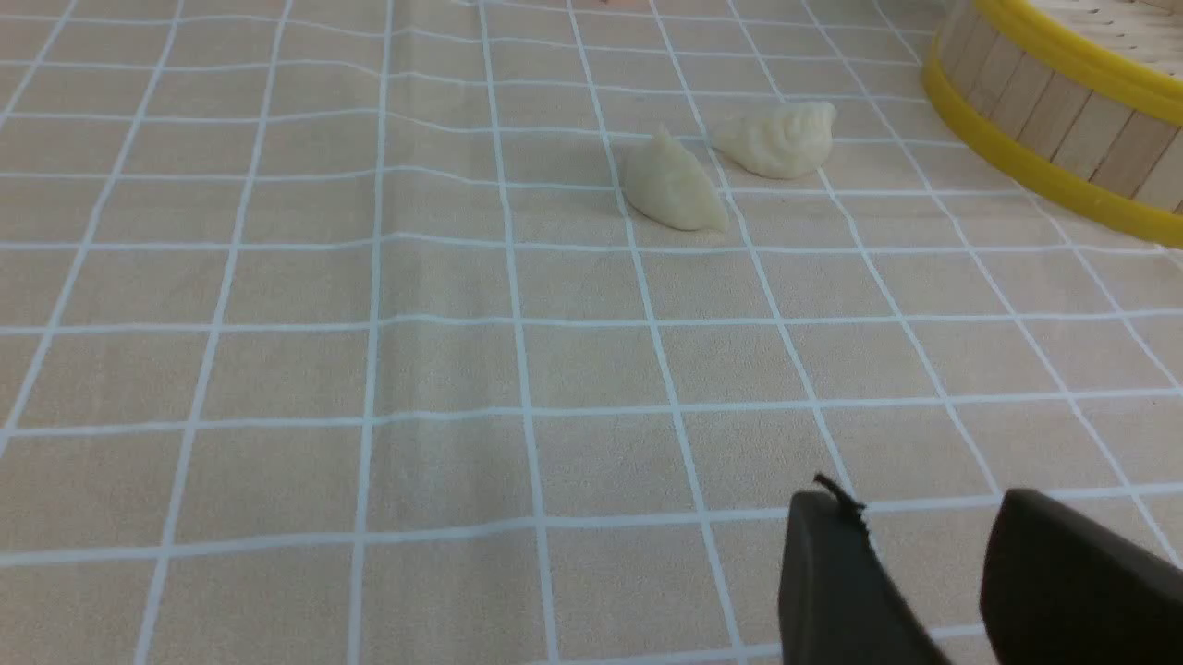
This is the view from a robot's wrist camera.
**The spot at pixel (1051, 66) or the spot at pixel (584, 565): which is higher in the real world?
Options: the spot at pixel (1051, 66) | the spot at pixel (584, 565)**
the spot at pixel (1051, 66)

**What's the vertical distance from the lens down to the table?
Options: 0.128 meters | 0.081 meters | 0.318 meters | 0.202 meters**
0.202 meters

